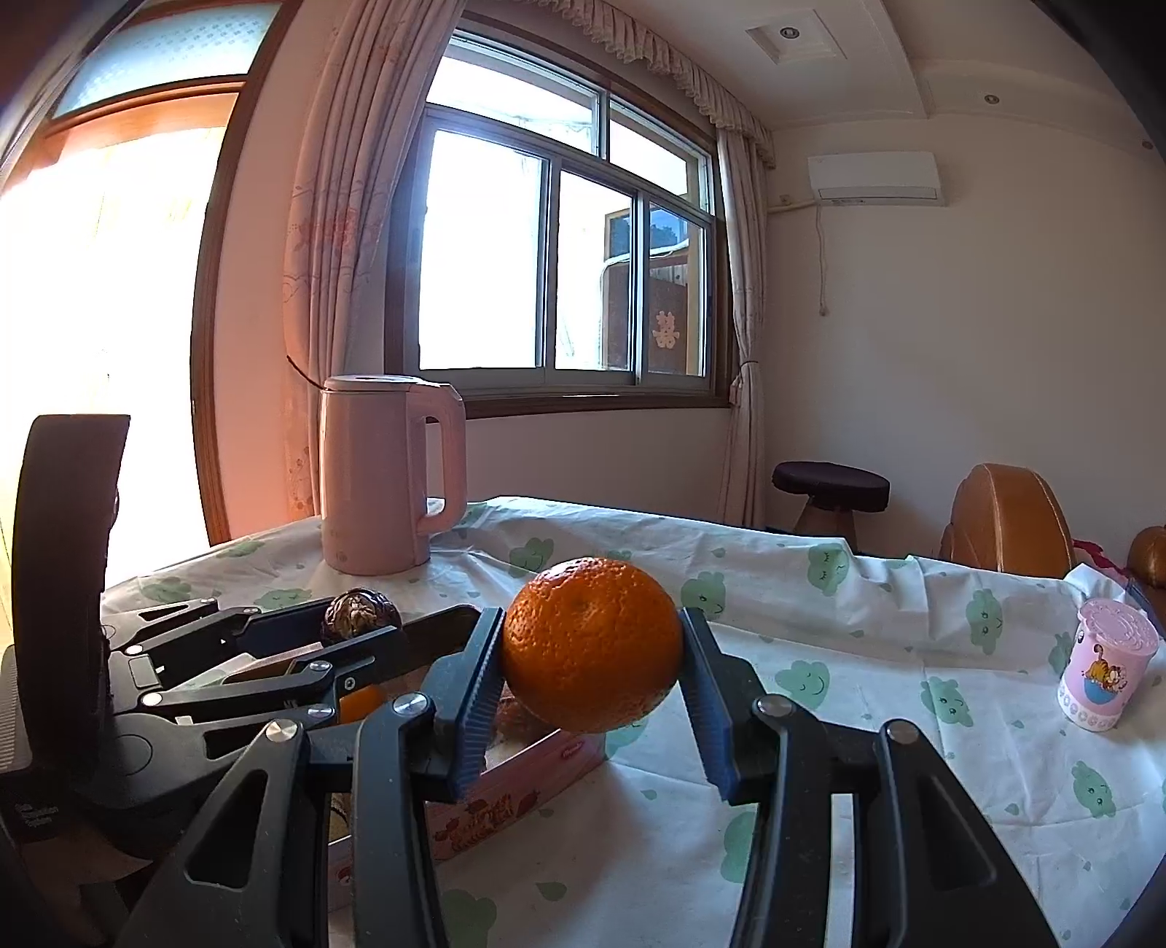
Is the orange at [592, 639] more than 10 centimeters in width?
A) No
B) Yes
A) No
Given the orange at [592, 639] and the soft white cloth at [633, 857], return the one farther from the camera.
A) the soft white cloth
B) the orange
A) the soft white cloth
What distance separates the orange at [592, 639] from the soft white cloth at [633, 857]?
A) 29.4 centimeters
B) 54.9 centimeters
C) 15.7 centimeters
D) 8.4 centimeters
C) 15.7 centimeters
